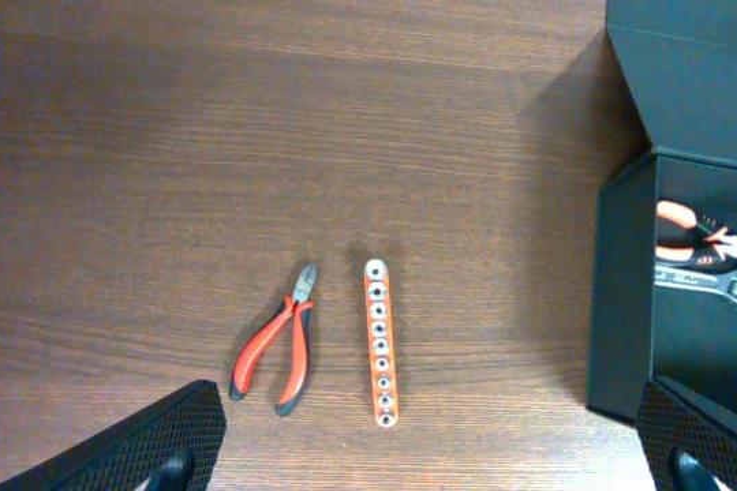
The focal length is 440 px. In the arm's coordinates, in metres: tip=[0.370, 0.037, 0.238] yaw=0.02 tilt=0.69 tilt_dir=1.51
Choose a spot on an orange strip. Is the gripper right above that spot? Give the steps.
Orange strip: at (381, 343)
Spot straight below the gripper: (408, 366)
Offset right in the picture ≈ -0.021 m
Offset up in the picture ≈ 0.017 m
Picture right, in the arm's axes = (cos(yaw), sin(yaw)) = (cos(0.02), sin(0.02)) = (1.000, 0.020)
Picture up, in the arm's axes = (-sin(yaw), cos(yaw)) = (-0.020, 1.000)
Move = offset right * picture right + offset up * picture up = -0.021 * (1.000, 0.020) + 0.017 * (-0.020, 1.000) = (-0.021, 0.017) m
Goal = tip + move = (0.370, 0.037) + (-0.021, 0.017) = (0.349, 0.054) m
Length of the move = sqrt((-0.021)^2 + 0.017^2) = 0.027 m
Lined up (within 0.02 m)? 0.027 >= 0.02, so no
